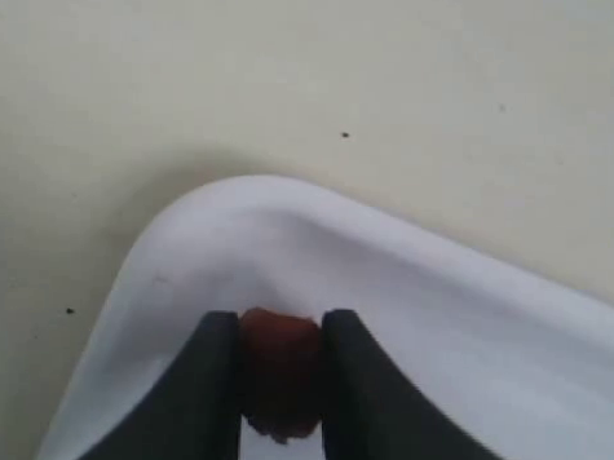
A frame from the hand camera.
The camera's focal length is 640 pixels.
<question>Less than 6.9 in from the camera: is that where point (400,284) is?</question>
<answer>yes</answer>
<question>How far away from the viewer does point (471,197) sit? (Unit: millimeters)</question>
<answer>It's roughly 133 mm from the lens.</answer>
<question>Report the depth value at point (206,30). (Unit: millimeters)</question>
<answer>About 144 mm.</answer>
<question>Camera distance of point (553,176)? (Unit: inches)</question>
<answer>5.1 in, roughly.</answer>
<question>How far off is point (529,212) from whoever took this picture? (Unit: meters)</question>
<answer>I'd estimate 0.131 m.</answer>
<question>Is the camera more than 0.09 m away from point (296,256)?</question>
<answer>yes</answer>
